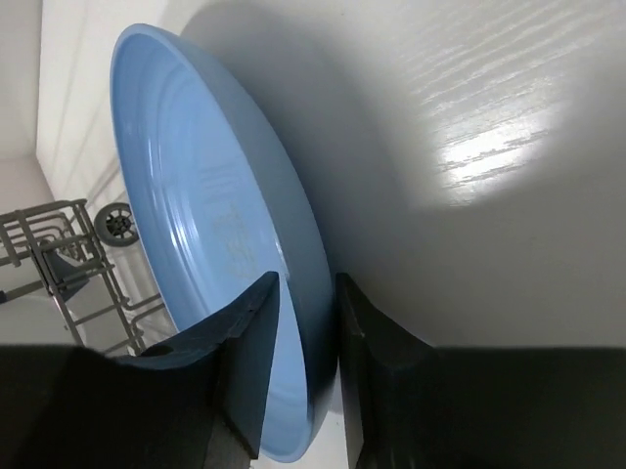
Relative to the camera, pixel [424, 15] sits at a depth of 9.1 cm.
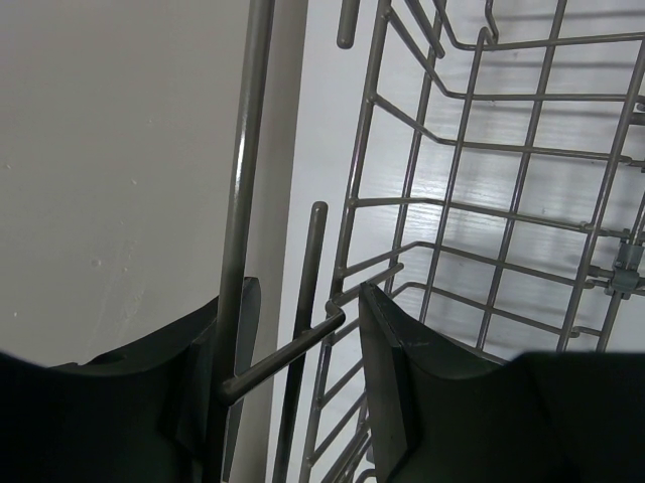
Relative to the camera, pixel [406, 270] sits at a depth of 30.0 cm.
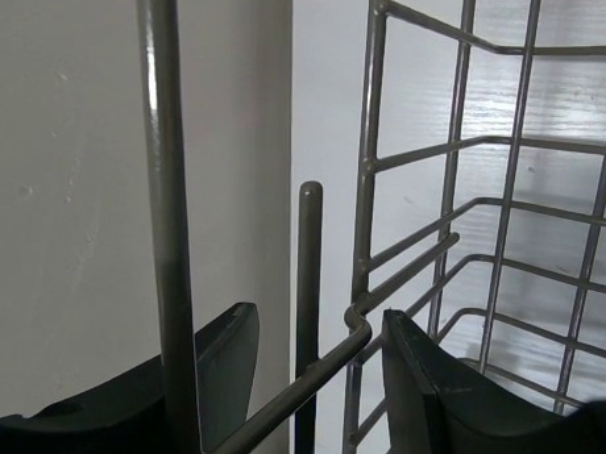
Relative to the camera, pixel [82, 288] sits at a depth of 26.3 cm.
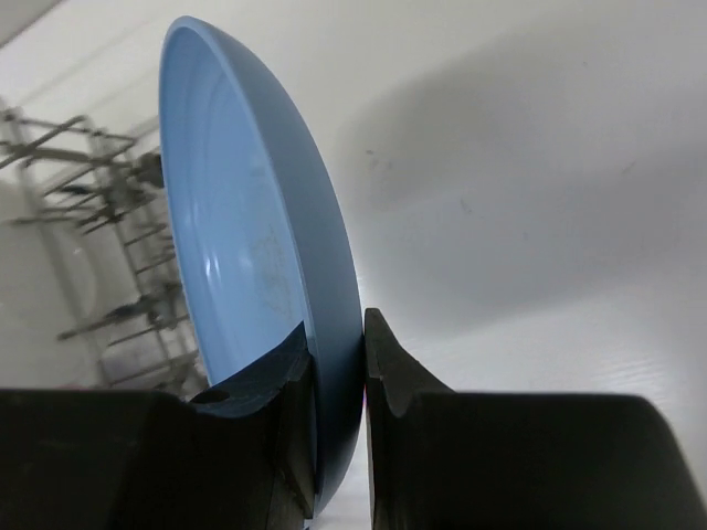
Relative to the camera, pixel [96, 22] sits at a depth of 45.1 cm.
